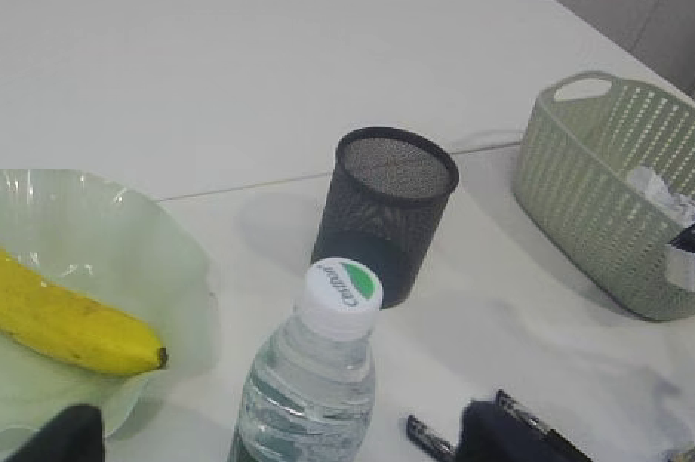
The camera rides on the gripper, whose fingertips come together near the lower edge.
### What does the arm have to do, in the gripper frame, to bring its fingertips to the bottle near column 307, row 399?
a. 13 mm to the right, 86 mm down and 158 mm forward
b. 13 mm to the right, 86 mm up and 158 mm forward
a.

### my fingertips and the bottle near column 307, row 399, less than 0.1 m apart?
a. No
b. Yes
a.

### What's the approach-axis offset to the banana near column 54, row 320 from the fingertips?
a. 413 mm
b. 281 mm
b.

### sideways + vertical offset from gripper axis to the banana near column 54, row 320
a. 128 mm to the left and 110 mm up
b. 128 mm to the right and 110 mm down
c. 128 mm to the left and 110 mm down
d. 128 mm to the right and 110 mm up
c.

